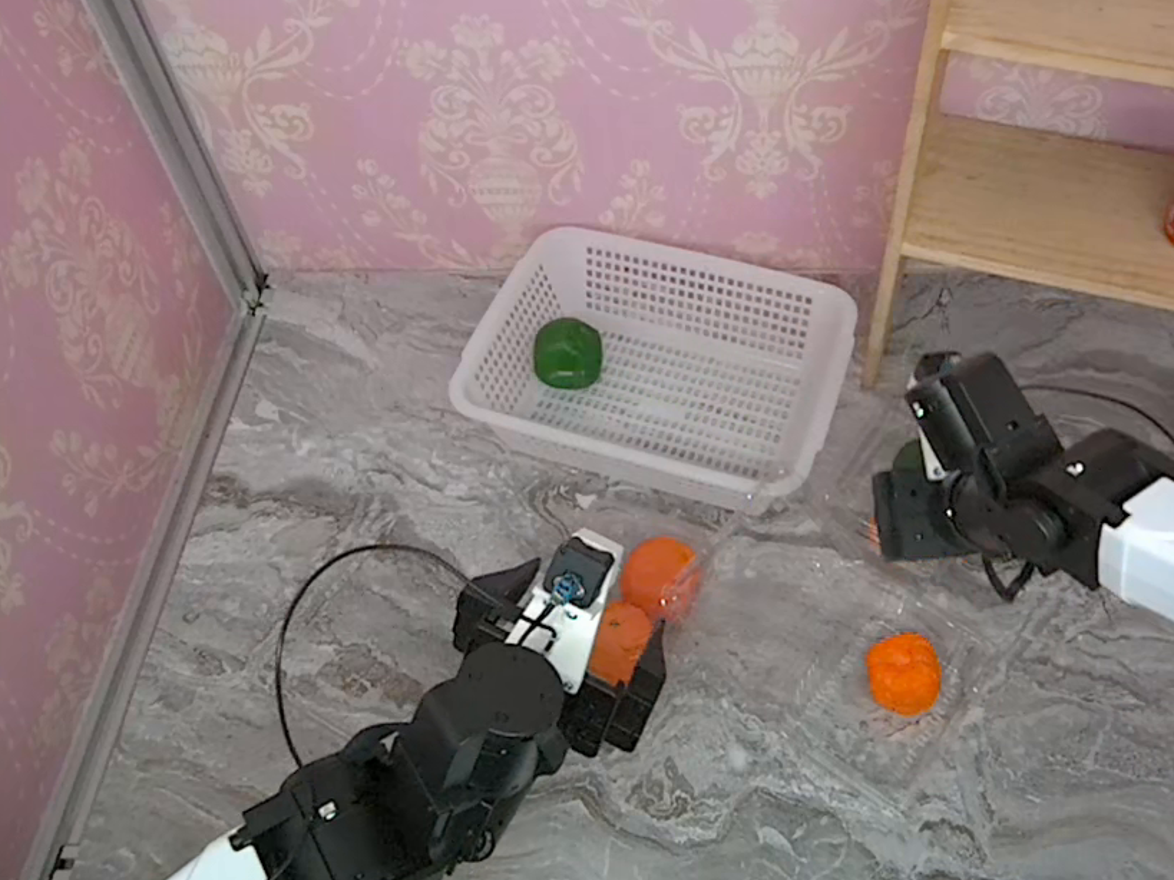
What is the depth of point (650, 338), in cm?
116.0
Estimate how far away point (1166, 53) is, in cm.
77.9
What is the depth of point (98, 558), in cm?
98.0
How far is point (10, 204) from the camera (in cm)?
86.8
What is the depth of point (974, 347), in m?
1.176
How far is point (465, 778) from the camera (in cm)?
53.9
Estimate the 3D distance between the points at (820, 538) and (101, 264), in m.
0.715
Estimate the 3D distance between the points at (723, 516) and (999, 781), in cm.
33.6
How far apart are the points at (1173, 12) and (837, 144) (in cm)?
36.7
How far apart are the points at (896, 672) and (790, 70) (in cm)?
57.8
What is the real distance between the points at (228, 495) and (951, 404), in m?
0.738
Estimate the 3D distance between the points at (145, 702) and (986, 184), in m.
0.888
